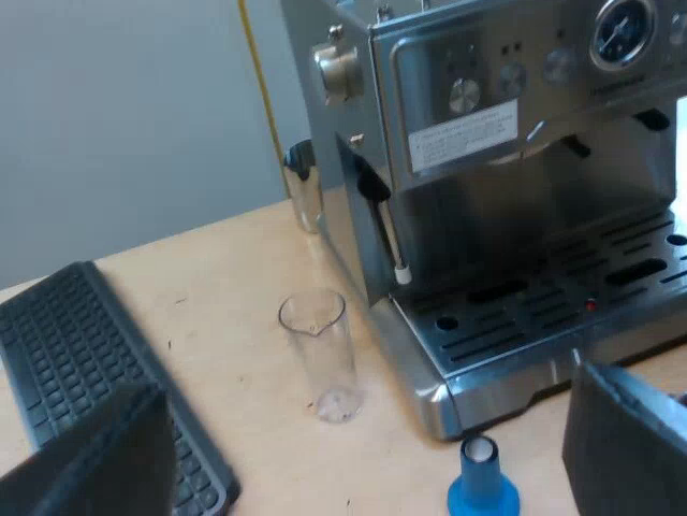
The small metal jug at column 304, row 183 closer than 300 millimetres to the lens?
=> No
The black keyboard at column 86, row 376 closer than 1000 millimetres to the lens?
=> Yes
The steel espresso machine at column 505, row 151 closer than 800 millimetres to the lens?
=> Yes
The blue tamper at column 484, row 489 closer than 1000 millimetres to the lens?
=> Yes
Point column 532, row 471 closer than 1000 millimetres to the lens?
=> Yes
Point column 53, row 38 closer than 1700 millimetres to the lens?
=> Yes
